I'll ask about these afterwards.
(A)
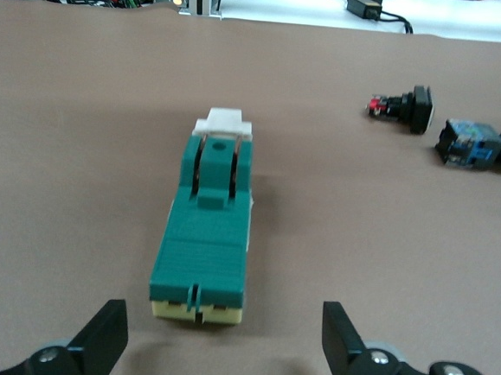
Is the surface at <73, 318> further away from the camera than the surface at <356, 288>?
no
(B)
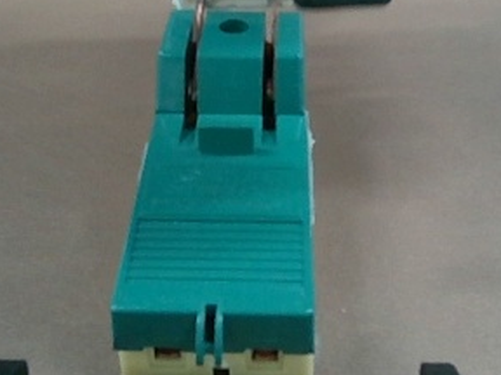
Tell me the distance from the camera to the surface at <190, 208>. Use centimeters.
about 16.3 centimeters
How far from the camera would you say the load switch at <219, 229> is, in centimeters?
about 15.9 centimeters
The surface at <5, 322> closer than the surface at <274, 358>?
no
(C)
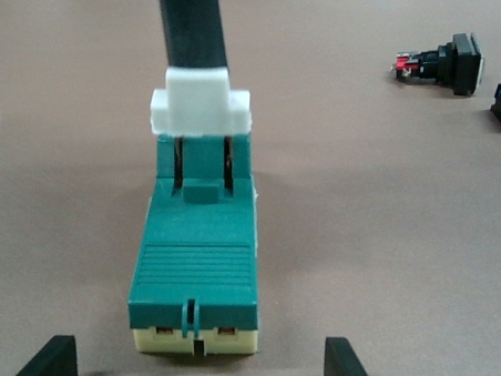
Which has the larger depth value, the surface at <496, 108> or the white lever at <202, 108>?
the surface at <496, 108>
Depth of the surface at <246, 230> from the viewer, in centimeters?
about 16.6 centimeters
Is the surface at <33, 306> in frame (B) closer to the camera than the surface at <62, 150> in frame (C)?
yes
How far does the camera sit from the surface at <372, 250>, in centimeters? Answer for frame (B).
about 19.4 centimeters
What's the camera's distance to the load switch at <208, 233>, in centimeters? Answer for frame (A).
about 17.3 centimeters
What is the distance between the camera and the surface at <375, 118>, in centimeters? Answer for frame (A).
about 37.1 centimeters
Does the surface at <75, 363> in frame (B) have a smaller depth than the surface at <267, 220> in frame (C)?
yes
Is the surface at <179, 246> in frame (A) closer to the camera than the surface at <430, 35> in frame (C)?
yes
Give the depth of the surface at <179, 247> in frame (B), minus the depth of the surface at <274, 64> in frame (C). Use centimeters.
-23.8 centimeters
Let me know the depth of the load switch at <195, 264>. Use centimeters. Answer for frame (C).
about 15.1 centimeters
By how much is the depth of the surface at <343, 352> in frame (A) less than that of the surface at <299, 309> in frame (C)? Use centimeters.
5.5 centimeters
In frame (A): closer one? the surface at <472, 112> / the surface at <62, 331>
the surface at <62, 331>
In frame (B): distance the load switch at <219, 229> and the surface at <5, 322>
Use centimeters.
about 6.5 centimeters
